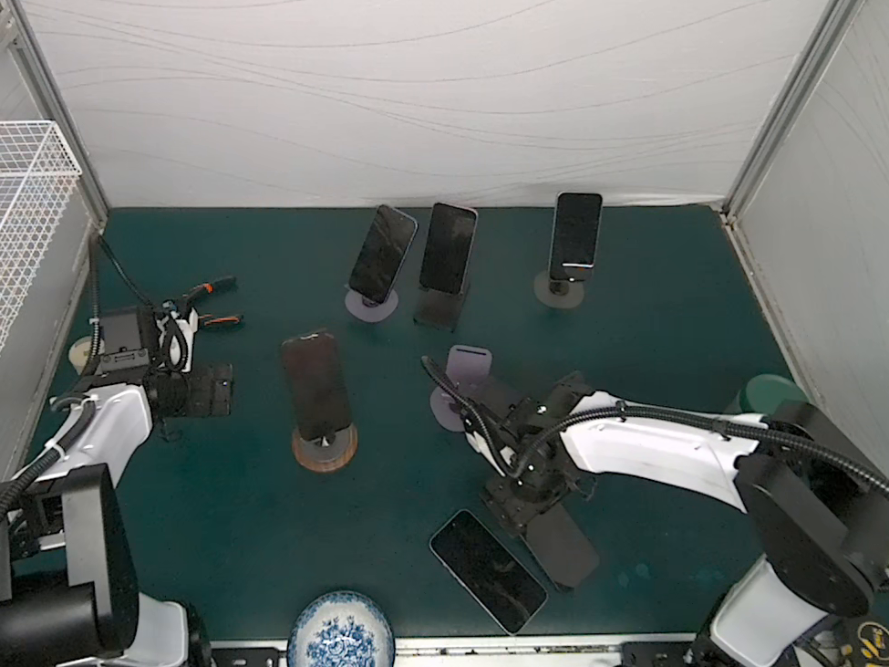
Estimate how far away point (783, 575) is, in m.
0.490
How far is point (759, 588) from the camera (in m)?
0.560
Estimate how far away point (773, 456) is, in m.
0.509
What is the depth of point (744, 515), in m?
0.481
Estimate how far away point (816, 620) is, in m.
0.556
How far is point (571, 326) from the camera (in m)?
1.127
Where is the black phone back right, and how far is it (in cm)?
(574, 236), 102.0 cm
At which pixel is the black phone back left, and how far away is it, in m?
(390, 238), 1.013 m
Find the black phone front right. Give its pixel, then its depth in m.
(460, 541), 0.849 m
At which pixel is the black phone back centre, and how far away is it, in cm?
(447, 255), 104.0 cm
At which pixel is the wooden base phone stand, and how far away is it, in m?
(331, 453), 0.930 m
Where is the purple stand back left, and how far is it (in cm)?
(363, 308), 110.6 cm
